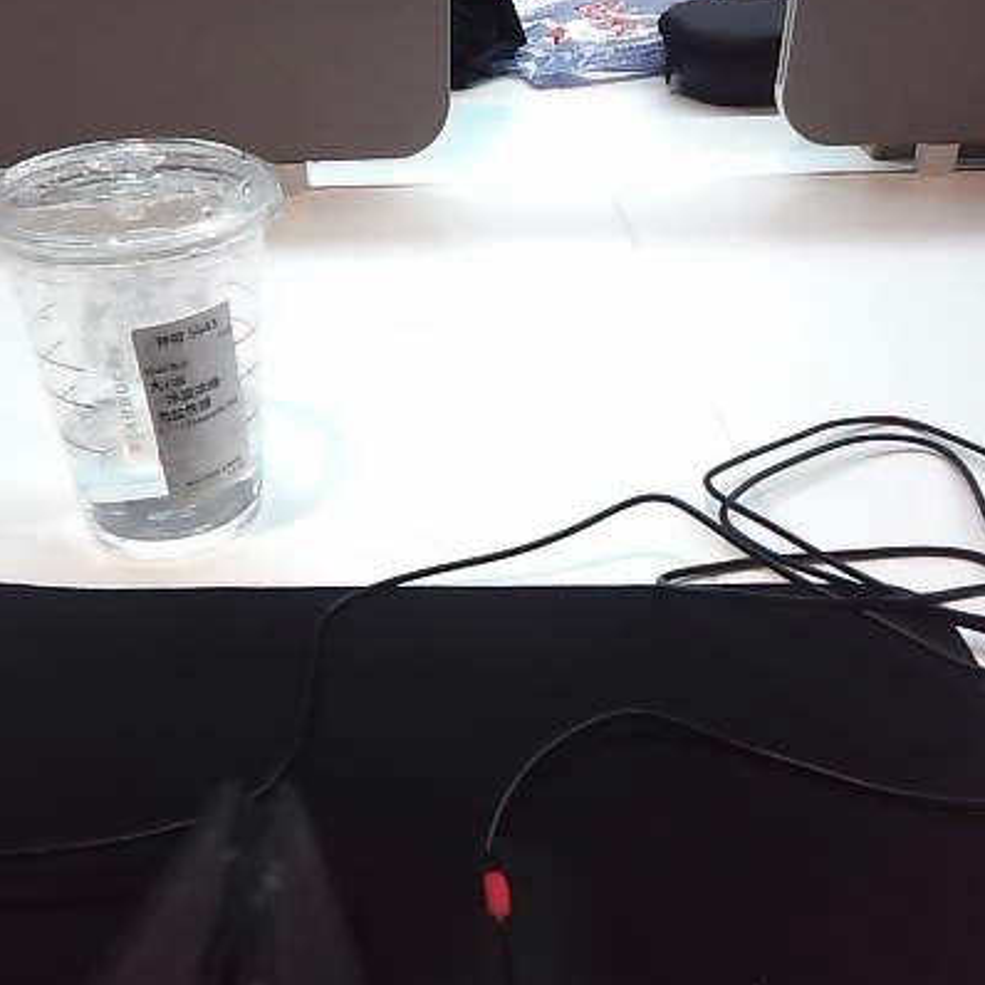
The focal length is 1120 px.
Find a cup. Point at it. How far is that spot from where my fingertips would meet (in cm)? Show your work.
Where the fingertips would meet: at (262, 835), depth ≈ 9.6 cm
Cup: at (132, 241), depth ≈ 32.2 cm
Forward = object depth - fingertip depth = 32.2 - 9.6 = 22.6 cm
Right of the fingertips ≈ -5.9 cm
Down from the fingertips ≈ -8.2 cm
Total distance = √(forward² + right² + down²) = √(22.6² + (-5.9)² + (-8.2)²) = 24.8 cm
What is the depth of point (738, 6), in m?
0.88
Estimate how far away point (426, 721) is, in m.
0.30
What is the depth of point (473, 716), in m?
0.30
